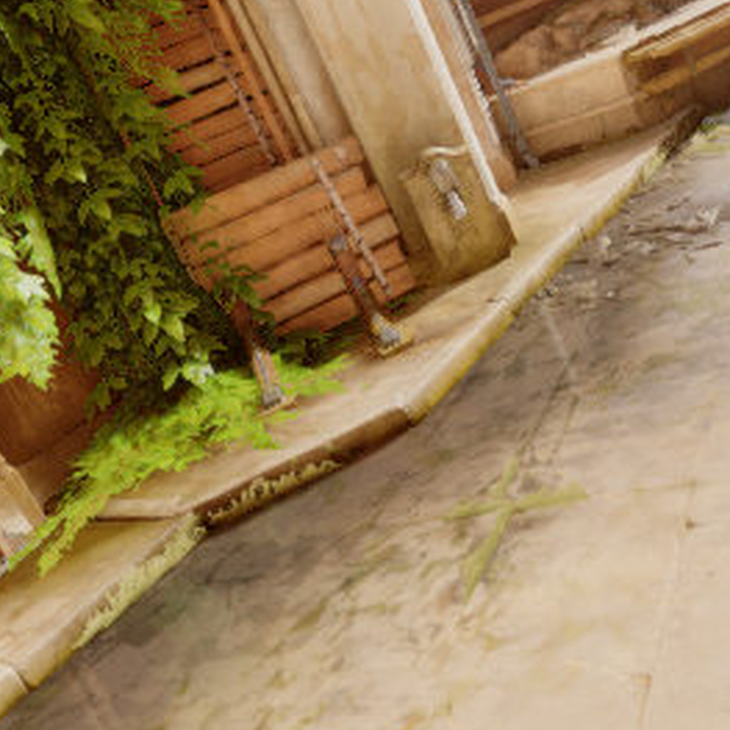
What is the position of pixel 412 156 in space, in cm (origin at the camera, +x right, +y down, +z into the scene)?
(46, -198, 828)

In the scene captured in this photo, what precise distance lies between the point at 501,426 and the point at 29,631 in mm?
3020

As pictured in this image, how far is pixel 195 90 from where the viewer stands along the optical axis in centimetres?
828

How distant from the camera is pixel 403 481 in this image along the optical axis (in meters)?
5.86

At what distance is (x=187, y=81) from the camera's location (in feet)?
26.5

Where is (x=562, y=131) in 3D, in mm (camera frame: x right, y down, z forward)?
(2574, -3053, 11088)

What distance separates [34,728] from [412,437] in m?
2.56

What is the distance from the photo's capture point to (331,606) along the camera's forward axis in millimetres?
5043

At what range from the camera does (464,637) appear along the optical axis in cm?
428

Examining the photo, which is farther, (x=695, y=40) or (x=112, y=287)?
(x=695, y=40)

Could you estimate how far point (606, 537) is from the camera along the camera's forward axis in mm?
4358

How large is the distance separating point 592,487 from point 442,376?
212 cm

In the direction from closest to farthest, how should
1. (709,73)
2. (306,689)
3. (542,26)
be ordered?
(306,689) → (709,73) → (542,26)

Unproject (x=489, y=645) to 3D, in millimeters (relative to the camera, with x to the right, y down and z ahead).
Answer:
(585, 1197, 4145)

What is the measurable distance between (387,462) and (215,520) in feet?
4.01

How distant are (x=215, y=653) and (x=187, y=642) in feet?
0.98

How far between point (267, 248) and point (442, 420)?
2871 millimetres

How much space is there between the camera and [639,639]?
12.1ft

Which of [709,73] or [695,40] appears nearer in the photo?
[695,40]

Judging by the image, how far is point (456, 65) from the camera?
10.6m

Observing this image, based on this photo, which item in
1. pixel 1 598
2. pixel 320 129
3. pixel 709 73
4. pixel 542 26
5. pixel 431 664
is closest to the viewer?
pixel 431 664

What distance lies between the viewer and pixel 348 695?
436cm

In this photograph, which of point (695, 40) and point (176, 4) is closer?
point (176, 4)
